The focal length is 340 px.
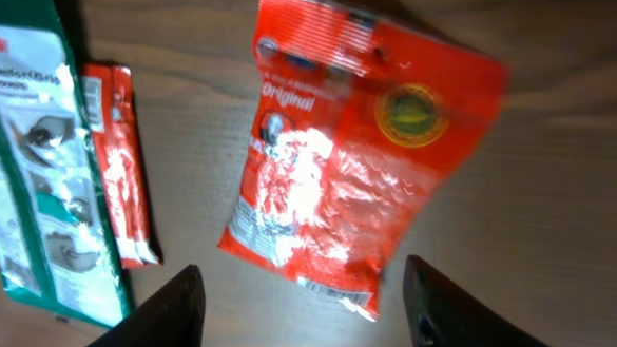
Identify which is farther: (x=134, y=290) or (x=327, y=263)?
(x=134, y=290)

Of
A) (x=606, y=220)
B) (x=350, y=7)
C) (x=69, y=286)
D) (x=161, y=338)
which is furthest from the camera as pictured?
(x=69, y=286)

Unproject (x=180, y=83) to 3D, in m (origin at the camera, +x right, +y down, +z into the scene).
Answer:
(-0.073, -0.051, 0.192)

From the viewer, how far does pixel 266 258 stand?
19.2cm

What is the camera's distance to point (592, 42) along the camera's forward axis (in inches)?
5.63

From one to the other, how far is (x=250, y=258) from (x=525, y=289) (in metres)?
0.16

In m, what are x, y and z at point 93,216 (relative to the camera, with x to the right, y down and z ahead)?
(-0.154, 0.031, 0.238)

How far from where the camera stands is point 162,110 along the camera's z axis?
0.20m

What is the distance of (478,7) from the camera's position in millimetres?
146

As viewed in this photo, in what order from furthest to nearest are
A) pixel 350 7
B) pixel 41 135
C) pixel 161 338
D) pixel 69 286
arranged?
pixel 69 286 → pixel 41 135 → pixel 350 7 → pixel 161 338

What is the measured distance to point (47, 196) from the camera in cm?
23.5

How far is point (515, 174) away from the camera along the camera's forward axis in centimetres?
17.4

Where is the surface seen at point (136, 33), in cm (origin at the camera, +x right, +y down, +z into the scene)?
(-9.6, -7.8, 18.4)

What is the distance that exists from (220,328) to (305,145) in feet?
0.67

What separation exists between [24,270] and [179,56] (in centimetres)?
25.2

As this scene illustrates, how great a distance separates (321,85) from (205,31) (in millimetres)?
75

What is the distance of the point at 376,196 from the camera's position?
0.527 feet

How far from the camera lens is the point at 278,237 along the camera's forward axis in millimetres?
182

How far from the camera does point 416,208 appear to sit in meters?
0.16

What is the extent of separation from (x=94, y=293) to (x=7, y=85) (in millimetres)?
172

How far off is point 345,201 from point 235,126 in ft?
0.26

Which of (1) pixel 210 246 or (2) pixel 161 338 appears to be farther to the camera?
(1) pixel 210 246

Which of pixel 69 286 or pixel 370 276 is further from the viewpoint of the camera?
pixel 69 286
